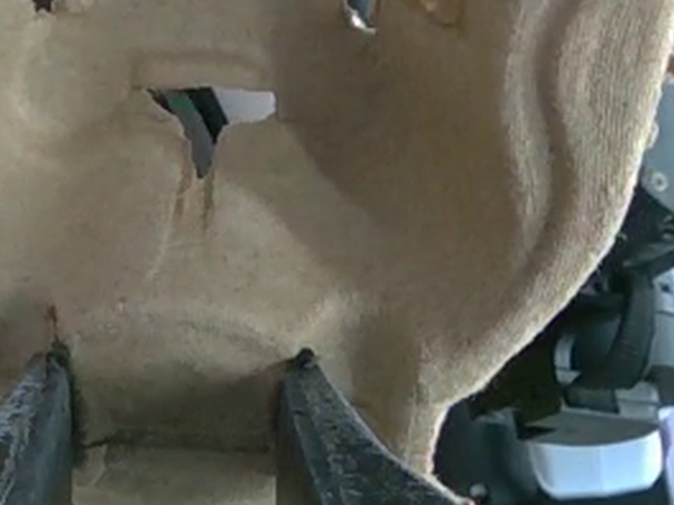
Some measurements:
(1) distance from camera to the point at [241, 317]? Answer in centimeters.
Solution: The point at [241, 317] lies at roughly 14.2 centimetres from the camera.
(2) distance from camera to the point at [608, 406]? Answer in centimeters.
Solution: The point at [608, 406] lies at roughly 33.1 centimetres from the camera.
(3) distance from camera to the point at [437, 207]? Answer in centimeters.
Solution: The point at [437, 207] lies at roughly 14.1 centimetres from the camera.
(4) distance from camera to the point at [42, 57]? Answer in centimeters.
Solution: The point at [42, 57] lies at roughly 14.4 centimetres from the camera.
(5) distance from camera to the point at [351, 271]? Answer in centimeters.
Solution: The point at [351, 271] lies at roughly 14.7 centimetres from the camera.
